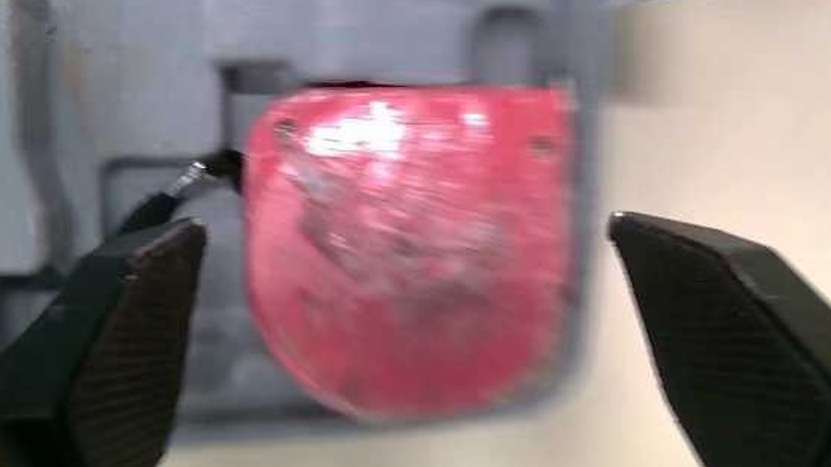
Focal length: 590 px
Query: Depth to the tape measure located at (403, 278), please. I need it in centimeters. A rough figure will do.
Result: 10cm.
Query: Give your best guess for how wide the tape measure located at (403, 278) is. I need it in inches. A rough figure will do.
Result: 2in.
